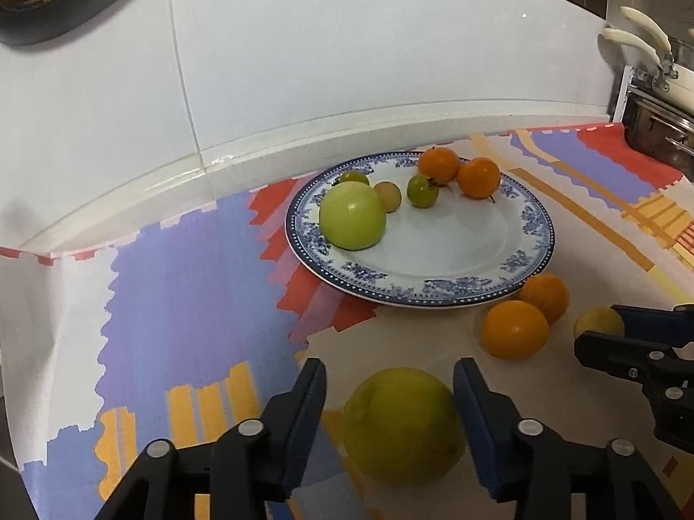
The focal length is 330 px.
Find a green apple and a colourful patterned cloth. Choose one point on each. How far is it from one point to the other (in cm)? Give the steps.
Green apple: at (352, 218), depth ≈ 21.5 cm
Colourful patterned cloth: at (179, 294), depth ≈ 20.9 cm
Difference across the image ≈ 14.2 cm
Depth difference = 21.5 − 20.9 = 0.6 cm
Distance = √(difference across the image² + depth difference²) = √(14.2² + 0.6²) = 14.2 cm
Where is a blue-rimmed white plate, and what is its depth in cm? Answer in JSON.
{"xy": [538, 241], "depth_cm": 23.2}
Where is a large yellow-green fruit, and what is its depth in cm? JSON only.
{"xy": [403, 425], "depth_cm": 10.3}
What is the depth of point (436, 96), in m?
0.340
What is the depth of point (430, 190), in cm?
26.1
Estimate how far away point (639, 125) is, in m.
0.434
